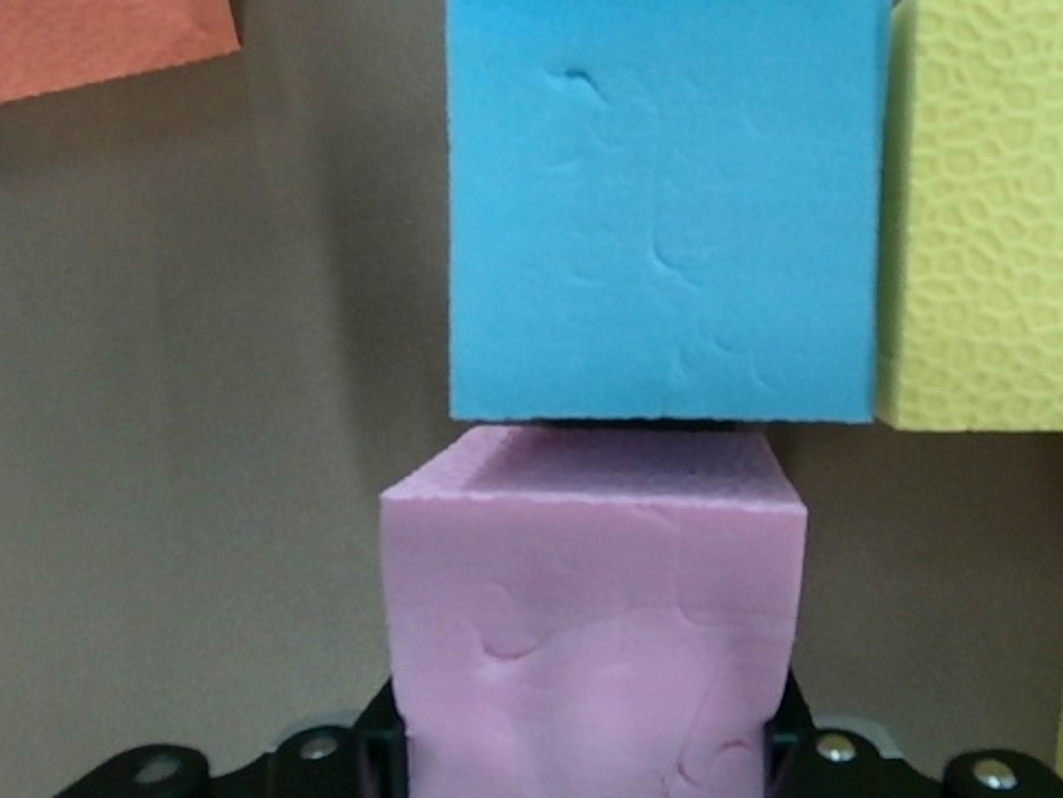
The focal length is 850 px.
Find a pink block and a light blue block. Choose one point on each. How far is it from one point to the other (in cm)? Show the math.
Pink block: at (593, 584), depth ≈ 11.8 cm
Light blue block: at (668, 136), depth ≈ 11.0 cm
Difference in the image plane ≈ 6.1 cm
Depth difference = 11.8 - 11.0 = 0.8 cm
Total distance = √(difference in the image plane² + depth difference²) = √(6.1² + 0.8²) = 6.2 cm
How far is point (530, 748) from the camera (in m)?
0.121
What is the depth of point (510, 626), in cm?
11.8
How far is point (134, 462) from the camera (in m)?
0.178
